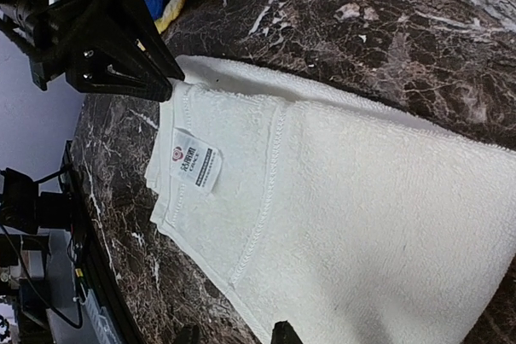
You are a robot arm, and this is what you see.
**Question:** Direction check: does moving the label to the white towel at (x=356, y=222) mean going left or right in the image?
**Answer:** right

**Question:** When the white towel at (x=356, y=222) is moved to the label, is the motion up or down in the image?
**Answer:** up

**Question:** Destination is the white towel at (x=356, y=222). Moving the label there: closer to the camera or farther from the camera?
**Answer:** closer

